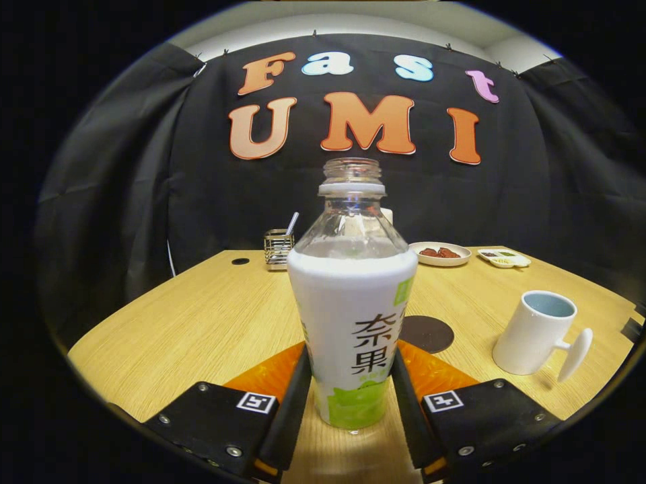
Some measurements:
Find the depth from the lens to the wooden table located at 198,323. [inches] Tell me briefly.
11.5 inches from the camera.
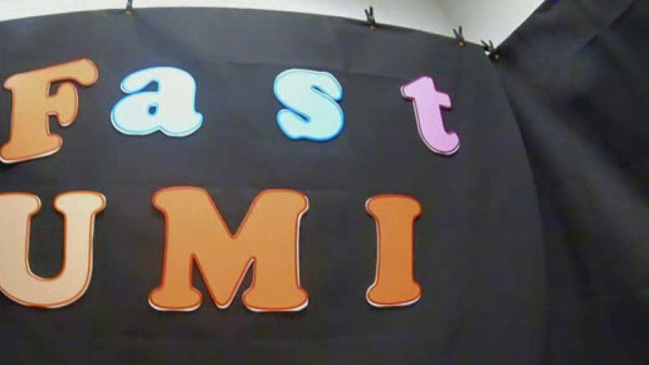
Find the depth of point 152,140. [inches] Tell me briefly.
34.7 inches from the camera.
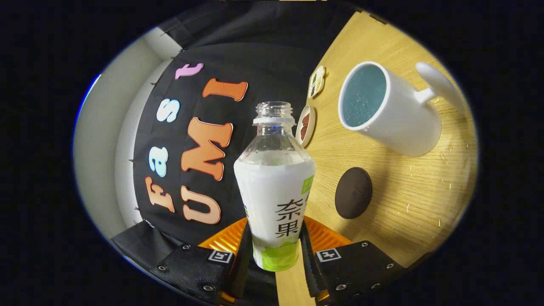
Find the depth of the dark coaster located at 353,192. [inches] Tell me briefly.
8.7 inches from the camera.
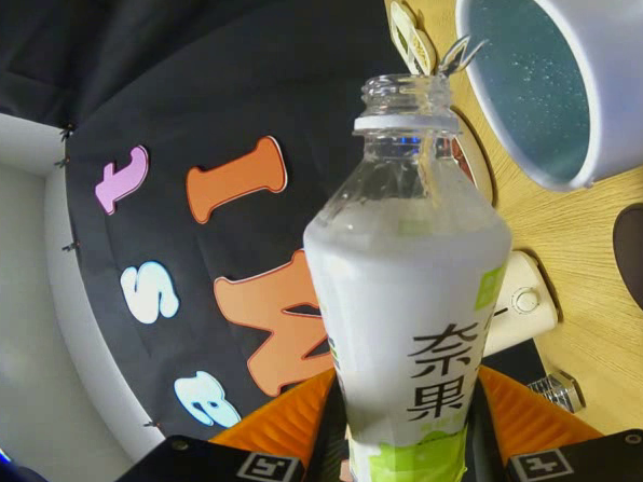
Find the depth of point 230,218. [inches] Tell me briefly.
33.0 inches from the camera.
